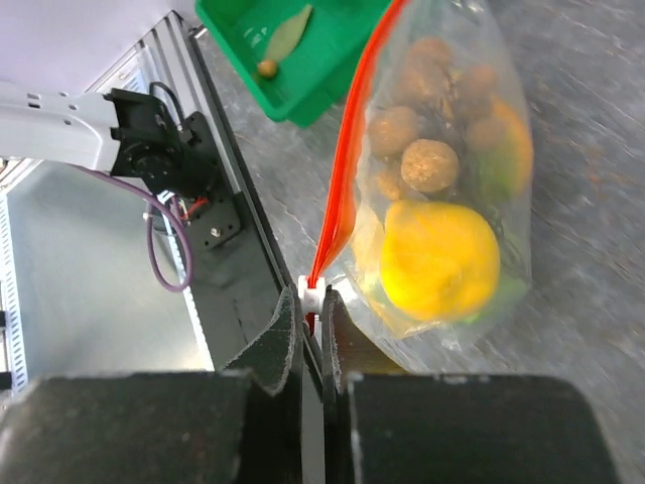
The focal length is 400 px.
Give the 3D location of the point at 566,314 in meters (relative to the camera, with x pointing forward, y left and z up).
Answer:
(0.324, -0.205, -0.059)

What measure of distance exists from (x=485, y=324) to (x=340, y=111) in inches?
10.96

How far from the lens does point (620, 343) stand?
12.04 inches

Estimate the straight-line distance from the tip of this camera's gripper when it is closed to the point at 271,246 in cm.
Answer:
32.5

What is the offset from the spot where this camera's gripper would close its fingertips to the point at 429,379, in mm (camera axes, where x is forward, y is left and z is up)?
(-115, -11, 9)

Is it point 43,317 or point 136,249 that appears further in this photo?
point 43,317

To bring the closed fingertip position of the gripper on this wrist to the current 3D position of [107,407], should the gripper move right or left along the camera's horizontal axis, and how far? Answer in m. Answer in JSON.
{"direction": "left", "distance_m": 0.016}

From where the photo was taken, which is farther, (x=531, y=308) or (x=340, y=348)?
(x=531, y=308)

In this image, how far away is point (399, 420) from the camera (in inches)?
1.25

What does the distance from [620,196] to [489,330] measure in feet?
0.51

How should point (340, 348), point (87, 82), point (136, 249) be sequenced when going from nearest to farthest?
point (340, 348) → point (136, 249) → point (87, 82)

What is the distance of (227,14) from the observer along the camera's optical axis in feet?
1.77

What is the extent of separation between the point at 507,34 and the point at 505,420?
0.45 m

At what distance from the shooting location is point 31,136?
0.34 m

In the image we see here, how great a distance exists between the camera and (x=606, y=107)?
340mm

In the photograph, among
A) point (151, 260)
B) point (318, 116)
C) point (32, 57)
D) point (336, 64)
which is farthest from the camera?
point (32, 57)

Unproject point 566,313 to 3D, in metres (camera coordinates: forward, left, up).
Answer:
(0.325, -0.205, -0.058)

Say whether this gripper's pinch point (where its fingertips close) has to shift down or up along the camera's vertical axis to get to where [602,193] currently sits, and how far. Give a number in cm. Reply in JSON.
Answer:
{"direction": "up", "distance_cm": 6.3}

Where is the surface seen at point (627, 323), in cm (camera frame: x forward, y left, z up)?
(30.6, -24.1, -6.3)

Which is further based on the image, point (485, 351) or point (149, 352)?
point (149, 352)

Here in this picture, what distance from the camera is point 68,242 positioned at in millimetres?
639

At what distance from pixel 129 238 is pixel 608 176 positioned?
0.58m

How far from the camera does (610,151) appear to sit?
1.089ft

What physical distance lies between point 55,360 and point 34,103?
16.93 inches

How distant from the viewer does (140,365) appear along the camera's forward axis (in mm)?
519

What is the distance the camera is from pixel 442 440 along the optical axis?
1.21 inches

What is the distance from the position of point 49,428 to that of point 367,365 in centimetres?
5.8
